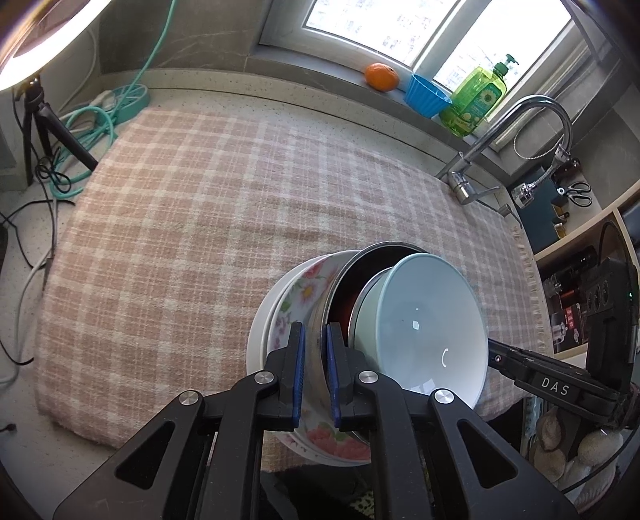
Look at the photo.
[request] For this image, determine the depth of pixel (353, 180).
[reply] I'd say 33.3 cm.
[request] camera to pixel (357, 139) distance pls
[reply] That's 44.8 cm.
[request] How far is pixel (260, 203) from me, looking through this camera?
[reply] I'd say 26.3 cm.
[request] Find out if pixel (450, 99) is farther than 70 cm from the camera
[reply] Nope.
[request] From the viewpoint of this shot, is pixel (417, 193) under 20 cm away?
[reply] Nope.
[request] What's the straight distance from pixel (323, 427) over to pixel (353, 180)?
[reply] That's roughly 30.5 cm.
